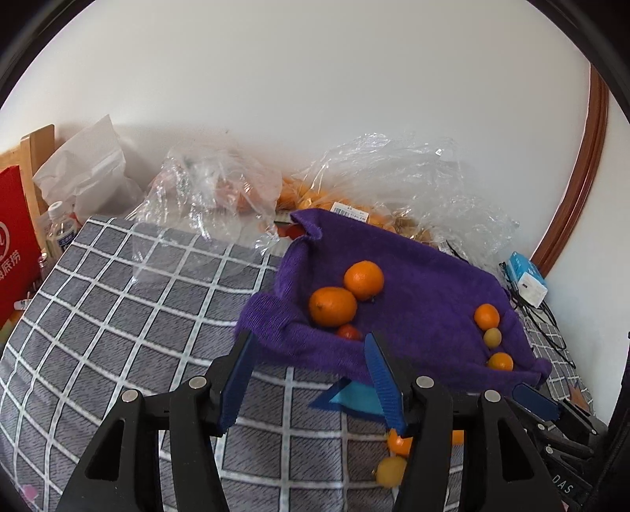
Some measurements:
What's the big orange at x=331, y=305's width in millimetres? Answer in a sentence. A gripper closing on the big orange at x=331, y=305 needs an opening of about 41mm.
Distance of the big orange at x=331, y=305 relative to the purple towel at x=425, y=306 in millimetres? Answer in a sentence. The segment joining the purple towel at x=425, y=306 and the big orange at x=331, y=305 has a length of 146mm.
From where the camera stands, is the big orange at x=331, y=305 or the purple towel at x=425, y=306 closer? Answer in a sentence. Of the big orange at x=331, y=305 and the purple towel at x=425, y=306, nearest the camera position is the big orange.
